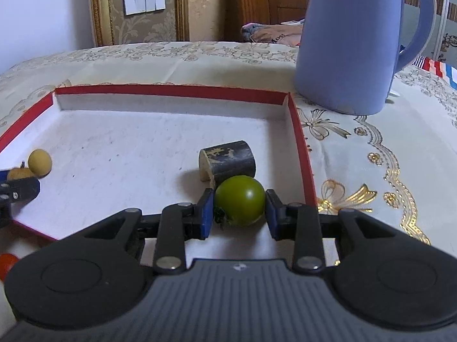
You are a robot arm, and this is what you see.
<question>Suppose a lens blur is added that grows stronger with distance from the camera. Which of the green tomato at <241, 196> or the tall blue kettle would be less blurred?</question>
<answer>the green tomato</answer>
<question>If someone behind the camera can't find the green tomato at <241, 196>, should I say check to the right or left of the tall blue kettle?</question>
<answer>left</answer>
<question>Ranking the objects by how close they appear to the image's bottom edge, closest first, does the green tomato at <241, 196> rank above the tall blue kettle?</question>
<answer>yes</answer>
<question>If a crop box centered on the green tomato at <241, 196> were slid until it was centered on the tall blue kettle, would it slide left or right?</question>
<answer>right</answer>
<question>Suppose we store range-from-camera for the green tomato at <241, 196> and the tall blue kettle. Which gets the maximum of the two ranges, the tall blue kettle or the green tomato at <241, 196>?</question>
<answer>the tall blue kettle</answer>
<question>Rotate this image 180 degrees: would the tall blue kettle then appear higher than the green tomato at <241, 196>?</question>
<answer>no</answer>
